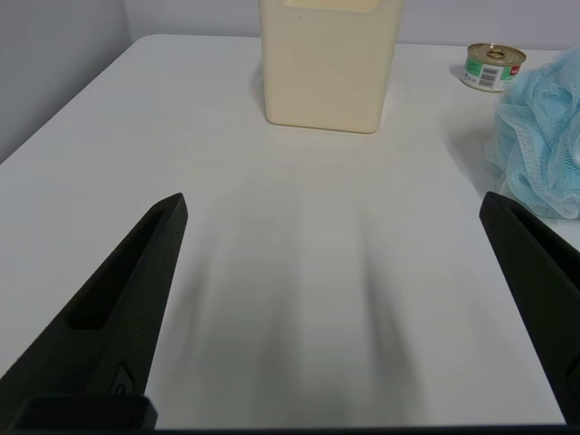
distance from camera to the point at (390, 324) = 21.0 centimetres
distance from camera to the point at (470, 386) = 18.2 centimetres
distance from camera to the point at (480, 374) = 18.6 centimetres
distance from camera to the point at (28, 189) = 30.2 centimetres
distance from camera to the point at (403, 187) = 30.3 centimetres
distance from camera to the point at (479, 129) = 37.8 centimetres
